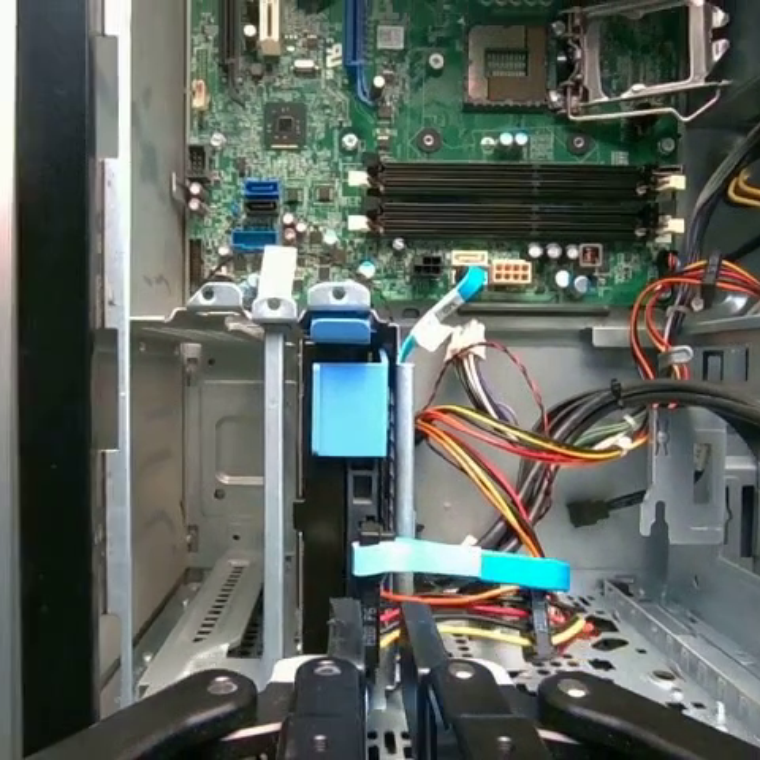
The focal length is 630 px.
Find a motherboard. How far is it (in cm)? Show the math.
Location: (390, 138)
Edges: (189, 147), (677, 154)
Span in pixels = sqrt((677 - 189)**2 + (154 - 147)**2) = 488 px
True span ~ 24.4 cm
Distance = focal length * true span / span in pixels = 630 * 24.4 / 488 = 31.5 cm
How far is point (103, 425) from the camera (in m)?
0.164
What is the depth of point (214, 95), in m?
0.312
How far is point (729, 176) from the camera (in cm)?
29.6
